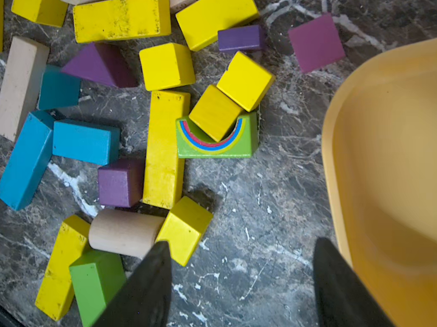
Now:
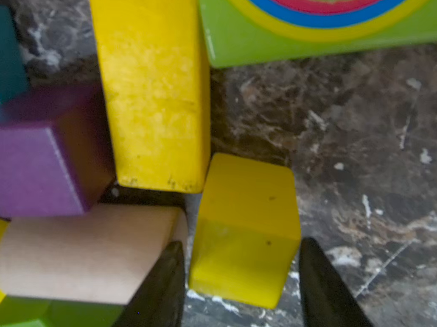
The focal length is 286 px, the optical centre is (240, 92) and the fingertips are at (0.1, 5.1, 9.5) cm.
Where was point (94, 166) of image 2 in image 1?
[136, 191]
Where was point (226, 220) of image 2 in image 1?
[178, 221]
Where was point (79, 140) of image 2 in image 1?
[134, 179]
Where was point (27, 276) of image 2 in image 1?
[101, 239]
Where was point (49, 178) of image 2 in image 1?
[121, 192]
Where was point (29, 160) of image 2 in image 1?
[116, 184]
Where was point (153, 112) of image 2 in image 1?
[160, 172]
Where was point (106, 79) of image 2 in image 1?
[147, 158]
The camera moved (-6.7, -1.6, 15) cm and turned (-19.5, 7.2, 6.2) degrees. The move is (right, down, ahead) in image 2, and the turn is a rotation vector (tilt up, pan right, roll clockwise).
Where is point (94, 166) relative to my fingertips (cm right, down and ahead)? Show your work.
Same point in image 1: (136, 191)
Lens distortion: small, but non-square pixels can throw off triangulation
Depth ~ 8.7 cm
Right of the camera ~ -4.5 cm
Down from the camera ~ 2.1 cm
Offset = (right, down, depth) - fingertips = (-4.5, 2.1, 8.7) - (0.1, 5.1, 9.5) = (-4.6, -3.0, -0.8) cm
Between the fingers? no
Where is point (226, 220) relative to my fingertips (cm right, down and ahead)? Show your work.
Same point in image 1: (178, 221)
Lens distortion: small, but non-square pixels can throw off triangulation
Depth ~ 8.2 cm
Right of the camera ~ -0.4 cm
Down from the camera ~ 3.4 cm
Offset = (right, down, depth) - fingertips = (-0.4, 3.4, 8.2) - (0.1, 5.1, 9.5) = (-0.5, -1.7, -1.3) cm
Between the fingers? no
